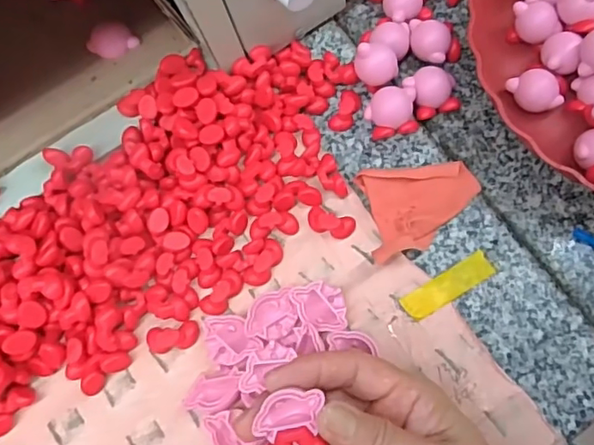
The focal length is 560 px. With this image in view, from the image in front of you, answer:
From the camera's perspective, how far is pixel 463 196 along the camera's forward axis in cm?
36.1

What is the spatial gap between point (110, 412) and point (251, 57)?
245 mm

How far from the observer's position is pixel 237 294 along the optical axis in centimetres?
36.3

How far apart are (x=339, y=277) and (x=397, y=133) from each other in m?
0.105

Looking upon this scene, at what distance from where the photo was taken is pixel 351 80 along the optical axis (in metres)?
0.385

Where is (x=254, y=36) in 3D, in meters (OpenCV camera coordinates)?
(-0.028, -0.131, 0.383)

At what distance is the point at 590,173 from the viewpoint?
343mm

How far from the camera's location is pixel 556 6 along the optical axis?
36.8 cm

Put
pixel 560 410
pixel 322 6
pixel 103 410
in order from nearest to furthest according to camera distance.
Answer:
pixel 560 410 < pixel 103 410 < pixel 322 6

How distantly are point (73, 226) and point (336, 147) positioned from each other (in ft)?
0.592

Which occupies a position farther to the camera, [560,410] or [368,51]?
[368,51]

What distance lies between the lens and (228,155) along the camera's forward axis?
1.230 feet

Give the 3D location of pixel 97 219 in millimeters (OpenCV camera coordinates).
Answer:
(-124, -4, 366)

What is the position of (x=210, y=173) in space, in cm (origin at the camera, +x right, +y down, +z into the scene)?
(-5.5, -3.4, 37.2)

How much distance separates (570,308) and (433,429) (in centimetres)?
12.4

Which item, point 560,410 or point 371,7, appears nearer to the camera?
point 560,410

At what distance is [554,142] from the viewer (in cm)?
36.8

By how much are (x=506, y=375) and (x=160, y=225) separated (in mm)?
231

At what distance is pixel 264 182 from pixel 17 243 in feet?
0.519

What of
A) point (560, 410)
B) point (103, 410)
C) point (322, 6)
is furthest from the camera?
point (322, 6)

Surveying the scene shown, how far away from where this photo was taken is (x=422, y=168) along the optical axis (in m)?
0.367

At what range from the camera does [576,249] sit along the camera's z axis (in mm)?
354
